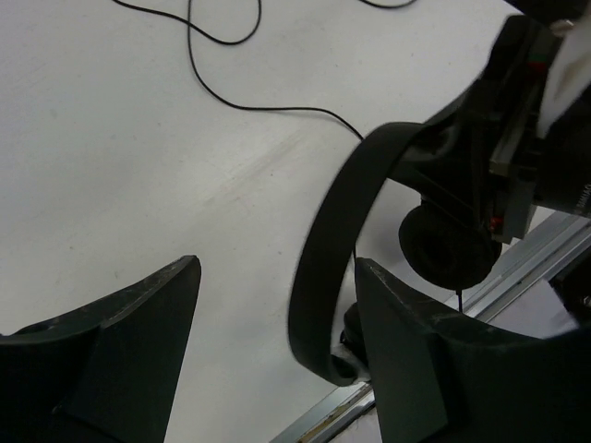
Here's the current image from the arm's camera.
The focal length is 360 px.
Q: Determine the left-right offset of the padded earcup at (450,254) from the fingertips.
[A] 11.5 centimeters left
[B] 11.5 centimeters right
A: [B] 11.5 centimeters right
Q: Is the padded earcup at (450,254) still farther away than 2.8 centimeters along the line the tool tip is pointing?
[A] No
[B] Yes
A: [B] Yes
